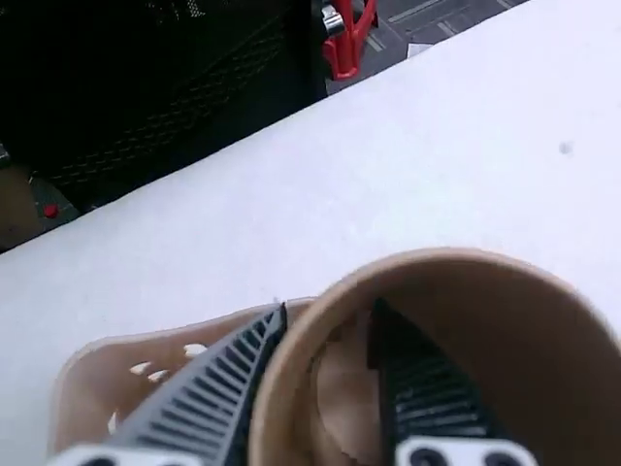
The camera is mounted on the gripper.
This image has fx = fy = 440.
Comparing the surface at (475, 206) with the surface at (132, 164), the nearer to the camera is the surface at (475, 206).
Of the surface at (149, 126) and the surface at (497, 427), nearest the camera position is the surface at (497, 427).
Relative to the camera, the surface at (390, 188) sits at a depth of 35 cm.
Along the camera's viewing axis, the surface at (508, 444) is 8 cm out.
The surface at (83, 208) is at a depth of 60 cm.
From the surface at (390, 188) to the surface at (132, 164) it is 37 cm.
